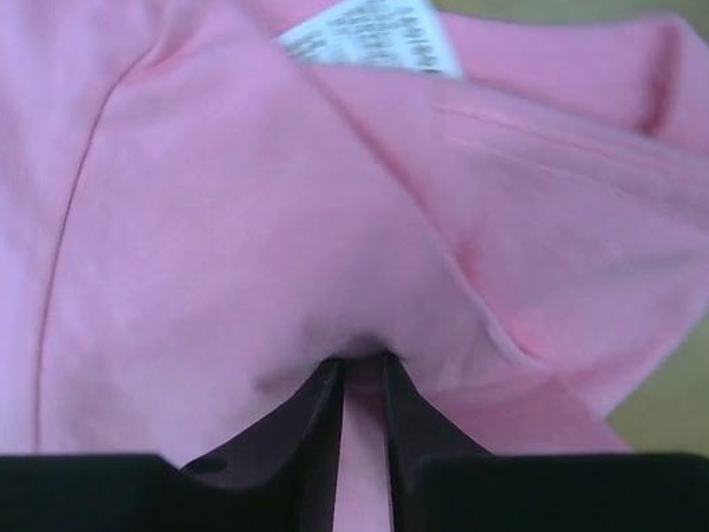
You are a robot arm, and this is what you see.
<question>Using the white tag @ (387, 24) as the anchor, say whether the pink cloth @ (194, 215) is right or left of it in the image.</question>
<answer>left</answer>
<question>Relative to the white tag @ (387, 24), is the pink cloth @ (194, 215) up or down in the image?</question>
<answer>down</answer>
